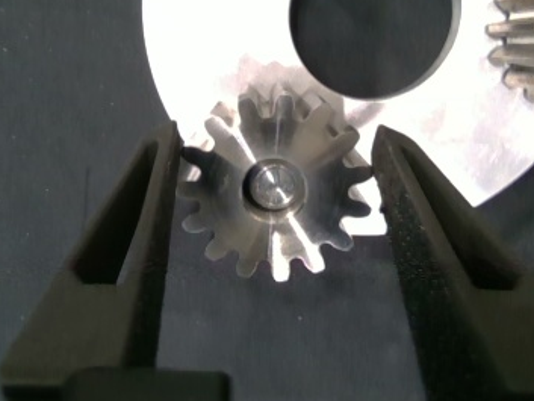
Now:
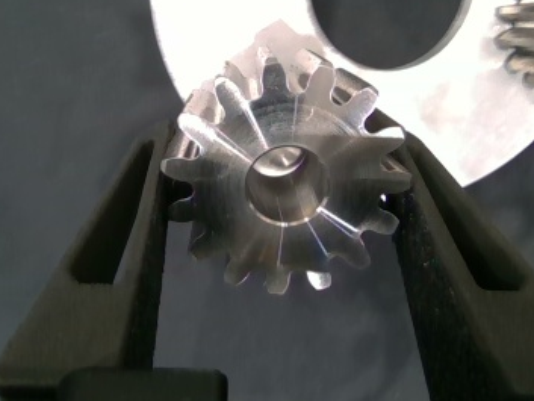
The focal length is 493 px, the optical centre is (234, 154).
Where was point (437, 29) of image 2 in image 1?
[430, 53]
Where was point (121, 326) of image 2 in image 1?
on the gripper
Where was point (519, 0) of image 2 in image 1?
[508, 17]
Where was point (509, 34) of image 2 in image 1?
[500, 51]
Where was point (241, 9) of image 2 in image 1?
[232, 57]
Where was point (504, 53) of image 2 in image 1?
[499, 70]
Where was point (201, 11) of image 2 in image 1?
[196, 62]
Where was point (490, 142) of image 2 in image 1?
[498, 159]
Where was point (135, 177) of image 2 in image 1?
on the gripper
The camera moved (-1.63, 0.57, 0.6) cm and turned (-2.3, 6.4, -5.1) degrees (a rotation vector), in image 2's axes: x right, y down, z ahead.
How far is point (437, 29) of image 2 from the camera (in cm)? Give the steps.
In image 1: (430, 53)
Lens distortion: small
With the camera's turn undone = (430, 53) rotated by (2.3, -6.4, 5.1) degrees = (379, 51)
Disparity in x = 379 - 437 = -58 px
Pixels from centre = 379 - 234 = 145 px
Depth = (focal length * move right - pixels from centre * move ahead) / disparity = (493 * (-1.63) - 145 * 0.6) / (-58) = (-803.59 - 87) / (-58) = -890.59 / (-58) = 15.4 cm
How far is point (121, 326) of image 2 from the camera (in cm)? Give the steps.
In image 1: it moves with the camera, so can't triangulate
Depth by eye: about 7.0 cm
